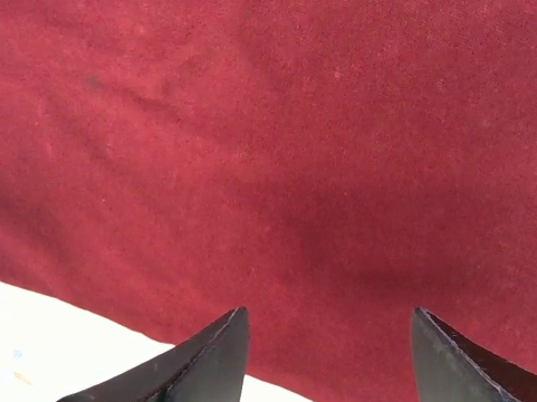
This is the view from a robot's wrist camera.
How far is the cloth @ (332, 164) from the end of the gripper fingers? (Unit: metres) About 0.056 m
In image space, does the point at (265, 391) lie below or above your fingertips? Below
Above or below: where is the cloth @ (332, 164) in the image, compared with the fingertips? Above
